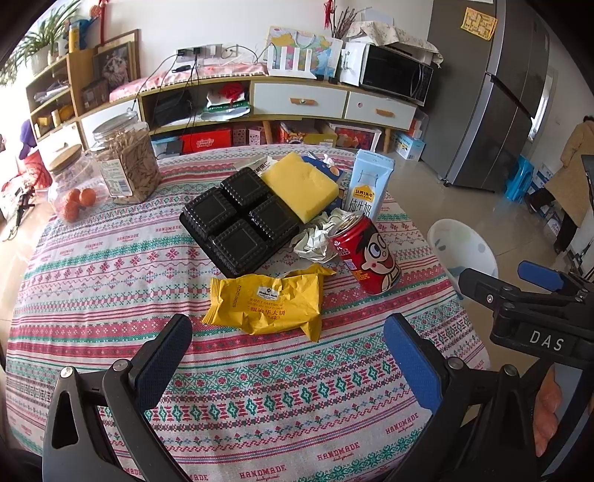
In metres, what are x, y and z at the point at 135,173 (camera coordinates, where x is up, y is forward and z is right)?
(0.138, 0.327, -0.280)

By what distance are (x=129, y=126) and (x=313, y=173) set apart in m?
0.328

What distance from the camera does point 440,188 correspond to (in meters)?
1.259

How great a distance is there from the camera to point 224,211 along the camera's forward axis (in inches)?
10.63

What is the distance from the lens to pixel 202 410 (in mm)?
175

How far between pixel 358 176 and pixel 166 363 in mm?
291

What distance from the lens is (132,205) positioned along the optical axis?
35.5 centimetres

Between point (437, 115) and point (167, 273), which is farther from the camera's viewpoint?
point (437, 115)

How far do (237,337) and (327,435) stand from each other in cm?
14.7

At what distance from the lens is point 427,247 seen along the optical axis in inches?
14.45

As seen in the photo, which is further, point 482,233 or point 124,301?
point 482,233

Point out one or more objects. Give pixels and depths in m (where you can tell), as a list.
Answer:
- red drink can (366, 256): 0.233 m
- microwave (394, 72): 0.909 m
- low sideboard (297, 100): 1.033 m
- patterned tablecloth (111, 282): 0.250 m
- yellow snack wrapper (265, 302): 0.209 m
- grey fridge (494, 104)

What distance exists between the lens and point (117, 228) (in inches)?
12.33

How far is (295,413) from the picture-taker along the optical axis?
0.185m

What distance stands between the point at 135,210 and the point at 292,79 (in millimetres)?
1054

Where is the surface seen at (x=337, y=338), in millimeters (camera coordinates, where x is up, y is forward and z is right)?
(-102, 245, 54)

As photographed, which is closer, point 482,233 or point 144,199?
point 144,199

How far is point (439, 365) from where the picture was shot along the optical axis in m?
0.067
